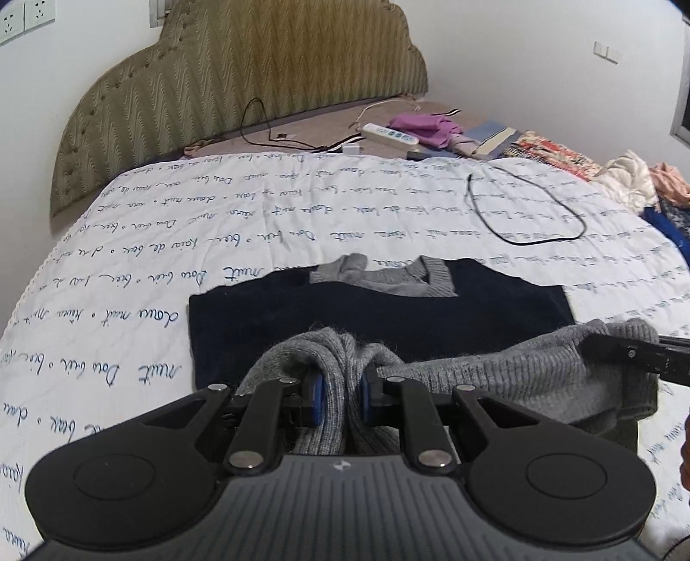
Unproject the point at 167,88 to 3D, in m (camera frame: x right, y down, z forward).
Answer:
(-0.461, -0.527, 0.652)

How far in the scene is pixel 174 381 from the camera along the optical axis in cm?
25.2

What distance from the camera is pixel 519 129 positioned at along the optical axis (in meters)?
1.64

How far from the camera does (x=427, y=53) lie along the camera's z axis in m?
1.73

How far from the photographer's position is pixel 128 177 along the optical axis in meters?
0.54

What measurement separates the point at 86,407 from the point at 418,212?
512mm

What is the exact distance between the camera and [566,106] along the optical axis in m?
1.38

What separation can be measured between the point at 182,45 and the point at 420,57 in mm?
1572

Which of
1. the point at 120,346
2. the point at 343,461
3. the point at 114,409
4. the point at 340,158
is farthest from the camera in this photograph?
the point at 340,158

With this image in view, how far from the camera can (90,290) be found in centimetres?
31.1

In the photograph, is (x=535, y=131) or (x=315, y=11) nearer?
(x=315, y=11)

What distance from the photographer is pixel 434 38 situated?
63.69 inches

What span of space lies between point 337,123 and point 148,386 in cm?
108.5

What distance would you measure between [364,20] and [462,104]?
1.02 m

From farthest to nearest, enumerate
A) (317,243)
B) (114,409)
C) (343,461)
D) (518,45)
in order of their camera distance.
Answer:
(518,45) → (317,243) → (114,409) → (343,461)

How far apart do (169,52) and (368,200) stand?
694 millimetres

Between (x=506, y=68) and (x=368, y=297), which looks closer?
(x=368, y=297)

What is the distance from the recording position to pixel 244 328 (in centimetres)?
29.0

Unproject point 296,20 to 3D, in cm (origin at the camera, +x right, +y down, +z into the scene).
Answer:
(-15.3, -93.0, 83.6)

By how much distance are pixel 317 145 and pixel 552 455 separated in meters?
0.93

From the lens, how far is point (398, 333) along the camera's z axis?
0.29m

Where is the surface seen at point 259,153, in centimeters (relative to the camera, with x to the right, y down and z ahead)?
(-16.4, -27.0, 60.4)

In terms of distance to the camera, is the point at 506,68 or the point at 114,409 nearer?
the point at 114,409
